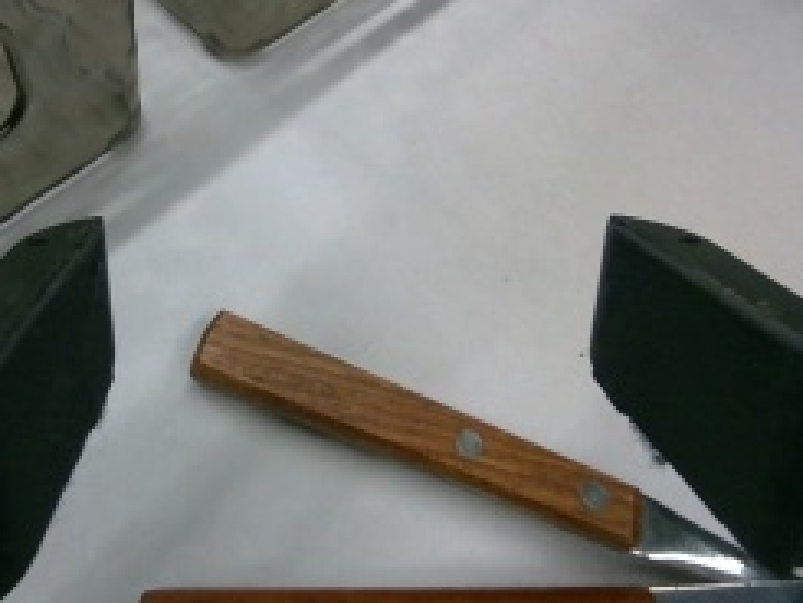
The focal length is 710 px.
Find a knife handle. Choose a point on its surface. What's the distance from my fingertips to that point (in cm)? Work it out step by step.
Where the fingertips would meet: pixel (358, 257), depth ~ 11.4 cm
Knife handle: pixel (254, 365), depth ~ 15.5 cm
Ahead = object depth - fingertip depth = 15.5 - 11.4 = 4.1 cm
Right of the fingertips ~ -1.9 cm
Down from the fingertips ~ 2.6 cm
Straight-line distance = sqrt(ahead**2 + right**2 + down**2) = sqrt(4.1**2 + (-1.9)**2 + 2.6**2) = 5.2 cm
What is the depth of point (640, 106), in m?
0.226
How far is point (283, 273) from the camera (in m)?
0.179
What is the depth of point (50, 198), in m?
0.182
